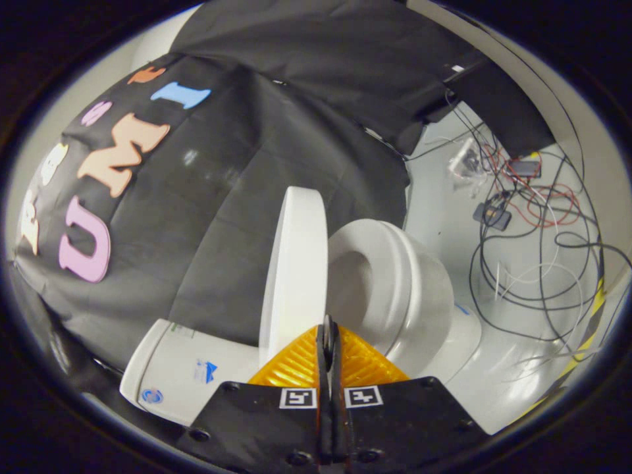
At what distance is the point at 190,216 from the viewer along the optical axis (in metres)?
0.608

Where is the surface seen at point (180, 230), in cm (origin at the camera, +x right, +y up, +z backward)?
(-43.3, 2.7, -59.3)

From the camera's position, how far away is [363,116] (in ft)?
2.664

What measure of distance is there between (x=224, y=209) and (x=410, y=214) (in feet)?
2.173

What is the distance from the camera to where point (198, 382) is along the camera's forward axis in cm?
26.7

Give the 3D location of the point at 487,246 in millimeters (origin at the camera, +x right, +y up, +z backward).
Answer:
(379, -20, -368)

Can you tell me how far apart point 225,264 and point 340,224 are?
17.24 inches

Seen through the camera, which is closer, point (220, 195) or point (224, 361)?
point (224, 361)

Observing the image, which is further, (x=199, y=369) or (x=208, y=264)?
(x=208, y=264)

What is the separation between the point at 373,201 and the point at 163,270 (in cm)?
82.9

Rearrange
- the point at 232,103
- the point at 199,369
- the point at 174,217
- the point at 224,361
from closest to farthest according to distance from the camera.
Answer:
the point at 199,369 < the point at 224,361 < the point at 174,217 < the point at 232,103

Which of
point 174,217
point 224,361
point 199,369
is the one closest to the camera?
point 199,369

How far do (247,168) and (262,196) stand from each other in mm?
130

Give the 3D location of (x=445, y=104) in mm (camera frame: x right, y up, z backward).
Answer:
(547, 676, -631)

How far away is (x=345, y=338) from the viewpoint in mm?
114

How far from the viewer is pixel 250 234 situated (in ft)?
2.220

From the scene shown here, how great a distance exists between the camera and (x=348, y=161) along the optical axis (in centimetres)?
81.7

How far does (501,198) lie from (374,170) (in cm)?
58.3

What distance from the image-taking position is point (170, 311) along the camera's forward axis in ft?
1.784

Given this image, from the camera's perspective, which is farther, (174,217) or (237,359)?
(174,217)

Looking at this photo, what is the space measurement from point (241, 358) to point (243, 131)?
32.70 inches

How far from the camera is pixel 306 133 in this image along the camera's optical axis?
76.5 cm

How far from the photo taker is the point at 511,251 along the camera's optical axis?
29.8 centimetres
